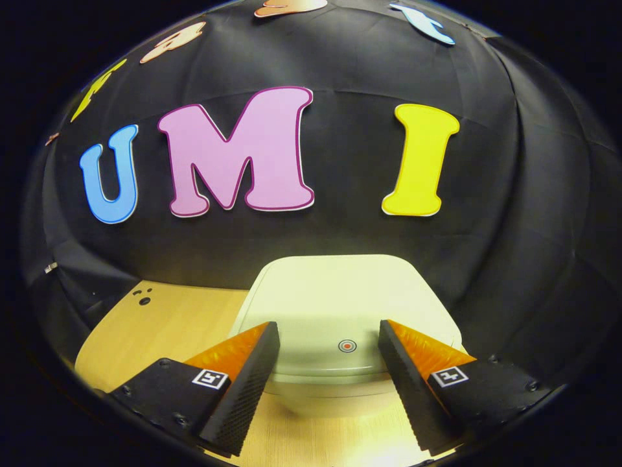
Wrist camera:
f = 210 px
- the point at x=241, y=182 depth from viewpoint: 16.1 inches.
- the point at x=360, y=197 vs the point at x=374, y=262 nearer: The point at x=374, y=262.
- the point at x=245, y=140 depth from viewpoint: 14.1 inches.
- the point at x=326, y=244 z-depth: 19.7 inches.
- the point at x=402, y=288 z-depth: 8.1 inches.
- the point at x=424, y=149 depth (from camera): 14.3 inches.
